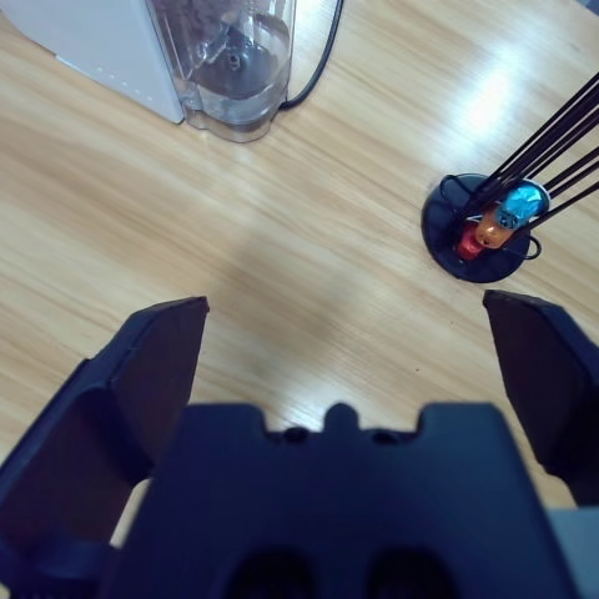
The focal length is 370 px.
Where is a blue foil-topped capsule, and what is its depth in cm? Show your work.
Pixel: (524, 202)
Endpoints: (510, 192), (529, 218)
Size in pixels = sqrt((529 - 510)^2 + (218 - 192)^2) = 32 px
Physical size ≈ 2.4 cm
Depth = focal length * physical size / size in pixels = 370 * 2.4 / 32 = 27.8 cm
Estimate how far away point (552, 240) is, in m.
0.380
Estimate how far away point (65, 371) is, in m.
0.282
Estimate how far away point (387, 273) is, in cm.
34.3
